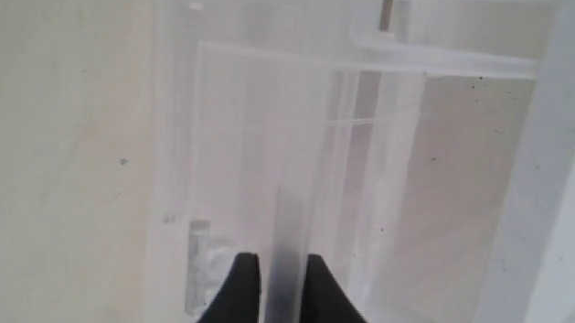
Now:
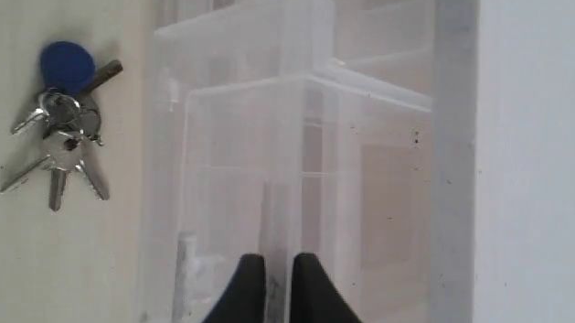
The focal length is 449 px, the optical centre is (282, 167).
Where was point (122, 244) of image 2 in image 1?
[98, 47]
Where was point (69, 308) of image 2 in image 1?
[25, 104]
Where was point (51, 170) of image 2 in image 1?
out of view
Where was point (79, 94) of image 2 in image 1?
out of view
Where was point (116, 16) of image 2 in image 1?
out of view
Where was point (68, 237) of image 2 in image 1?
[31, 16]
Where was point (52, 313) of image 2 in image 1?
[4, 104]
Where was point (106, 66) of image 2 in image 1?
out of view
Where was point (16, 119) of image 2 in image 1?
out of view
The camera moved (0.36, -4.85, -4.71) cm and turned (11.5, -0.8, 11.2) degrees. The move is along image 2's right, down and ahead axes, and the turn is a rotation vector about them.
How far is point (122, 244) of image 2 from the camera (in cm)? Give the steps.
Match in image 1: (98, 47)
Lens distortion: small
Without the rotation = (98, 47) rotated by (-11.5, 0.8, -11.2) degrees = (99, 176)
Disparity in y = 176 - 244 = -68 px
Pixels from centre = 176 - 167 = 9 px
Depth = (focal length · move down - pixels from centre · move ahead) / disparity = (449 · (-4.85) - 9 · (-4.71)) / (-68) = (-2177.65 - (-42.39)) / (-68) = -2135.26 / (-68) = 31.4 cm
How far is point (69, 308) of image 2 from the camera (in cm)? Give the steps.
Match in image 1: (25, 104)
Lens distortion: small
Without the rotation = (25, 104) rotated by (-11.5, 0.8, -11.2) degrees = (34, 244)
Disparity in y = 244 - 308 = -64 px
Pixels from centre = 244 - 167 = 77 px
Depth = (focal length · move down - pixels from centre · move ahead) / disparity = (449 · (-4.85) - 77 · (-4.71)) / (-64) = (-2177.65 - (-362.67)) / (-64) = -1814.98 / (-64) = 28.4 cm
